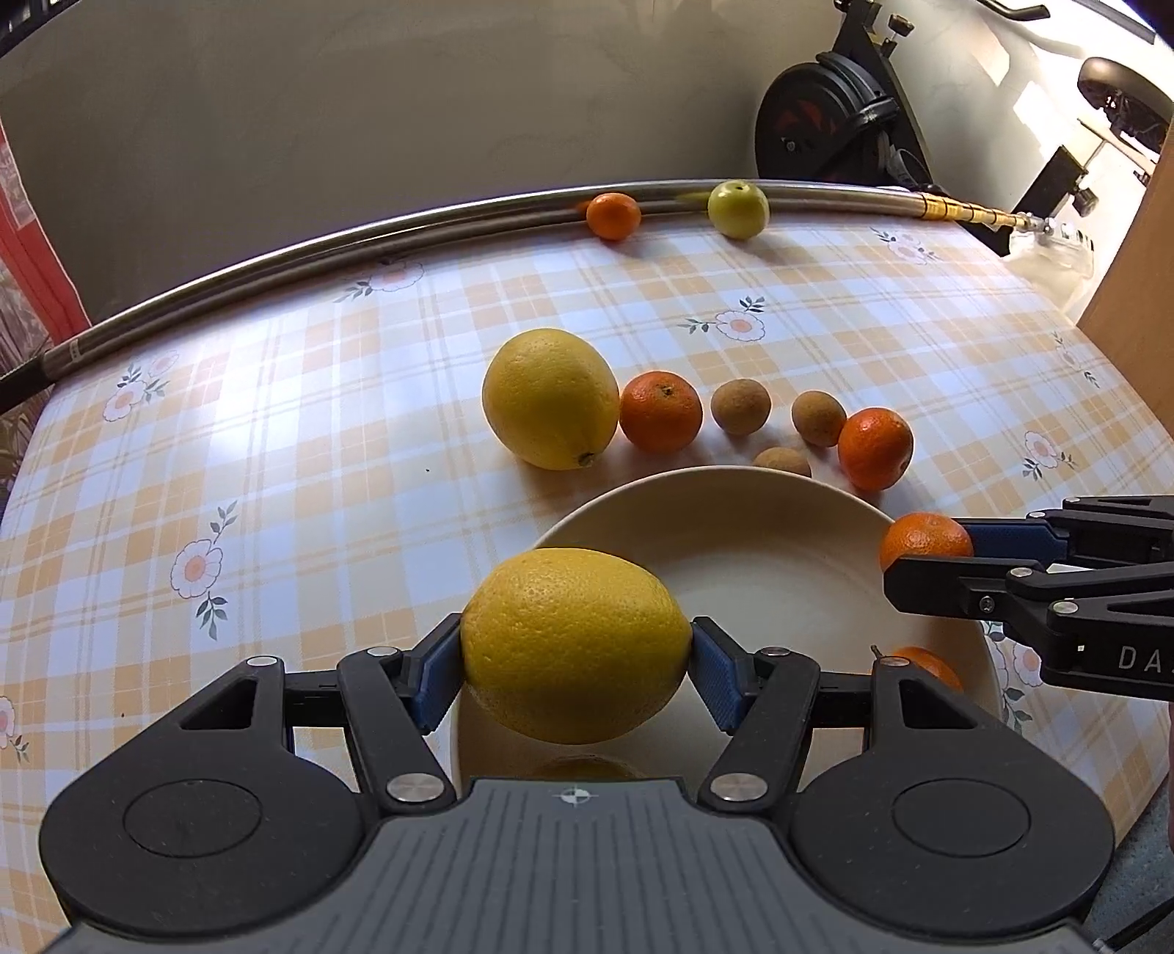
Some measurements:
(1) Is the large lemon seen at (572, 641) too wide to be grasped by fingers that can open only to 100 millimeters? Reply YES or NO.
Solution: NO
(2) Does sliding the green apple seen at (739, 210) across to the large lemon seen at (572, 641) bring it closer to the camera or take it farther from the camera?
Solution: closer
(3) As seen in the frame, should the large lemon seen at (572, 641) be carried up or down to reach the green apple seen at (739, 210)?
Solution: up
